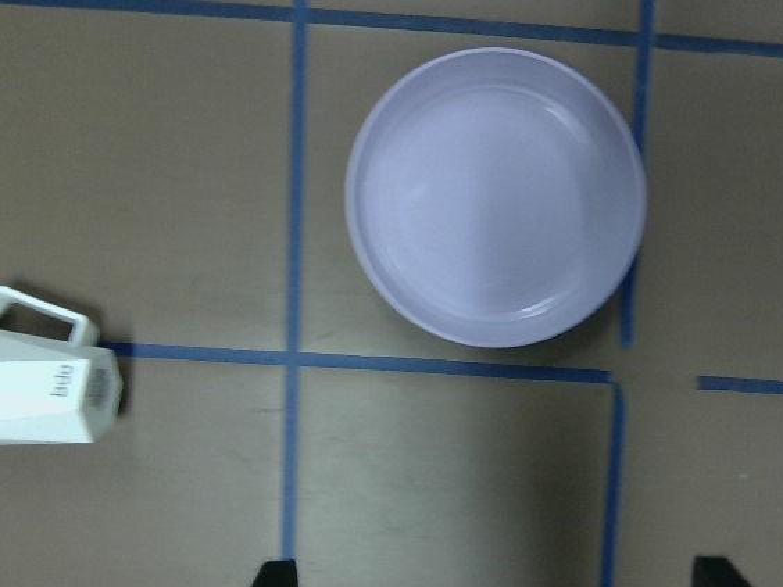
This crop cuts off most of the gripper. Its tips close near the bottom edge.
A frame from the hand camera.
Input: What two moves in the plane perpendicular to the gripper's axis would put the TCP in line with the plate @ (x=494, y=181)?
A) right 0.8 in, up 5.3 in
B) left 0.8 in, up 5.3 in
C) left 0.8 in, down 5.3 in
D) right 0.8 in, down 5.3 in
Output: A
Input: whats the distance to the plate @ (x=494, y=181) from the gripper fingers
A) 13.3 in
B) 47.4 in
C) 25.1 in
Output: A
